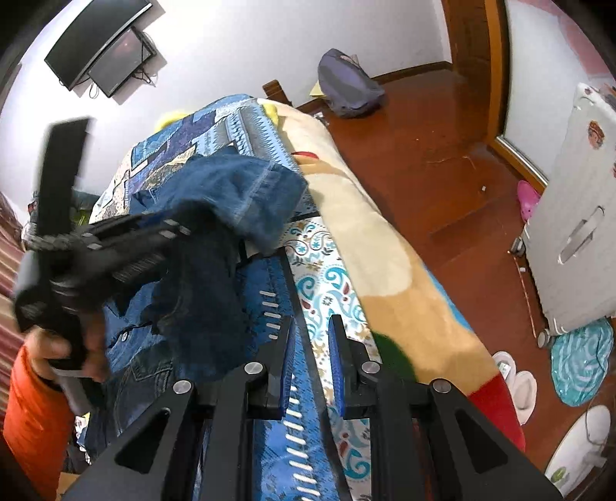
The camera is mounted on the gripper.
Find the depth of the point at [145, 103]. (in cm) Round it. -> 97
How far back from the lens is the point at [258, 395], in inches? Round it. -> 3
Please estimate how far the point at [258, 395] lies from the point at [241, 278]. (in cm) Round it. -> 16
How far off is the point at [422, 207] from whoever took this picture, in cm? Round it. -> 83
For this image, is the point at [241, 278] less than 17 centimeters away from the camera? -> no
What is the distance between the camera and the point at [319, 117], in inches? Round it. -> 53
